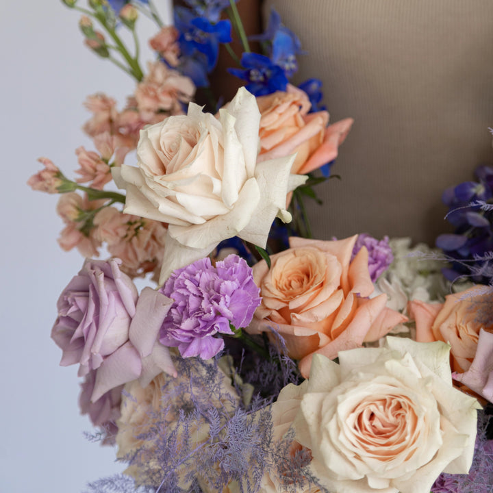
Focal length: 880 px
**What is the depth value of the cream rose at [206, 181] (cm)? Leave out the unit.**
49.7

**Depth reading at the purple carnation at [207, 305] (cm)? Leave out the unit.**
50.4

**From where the camera stands, is the point at [294, 114] or the blush pink rose at [320, 300] closer?**
blush pink rose at [320, 300]

